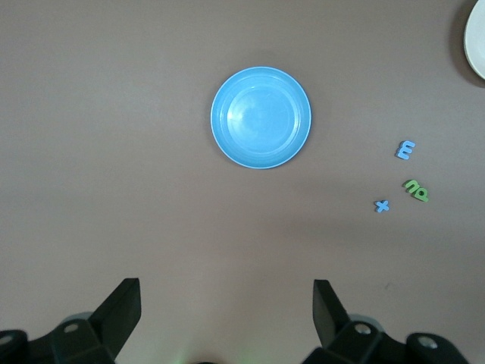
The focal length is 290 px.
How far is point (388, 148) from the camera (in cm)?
61.1
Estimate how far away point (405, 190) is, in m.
0.625
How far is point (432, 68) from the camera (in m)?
0.583
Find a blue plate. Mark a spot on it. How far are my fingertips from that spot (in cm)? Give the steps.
Where the fingertips would meet: at (226, 296), depth ≈ 16.4 cm
Blue plate: at (261, 113), depth ≈ 59.7 cm
Ahead = object depth − fingertip depth = 59.7 − 16.4 = 43.3 cm
Right of the fingertips ≈ 4.5 cm
Down from the fingertips ≈ -20.8 cm
Straight-line distance = √(ahead² + right² + down²) = √(43.3² + 4.5² + (-20.8)²) = 48.2 cm
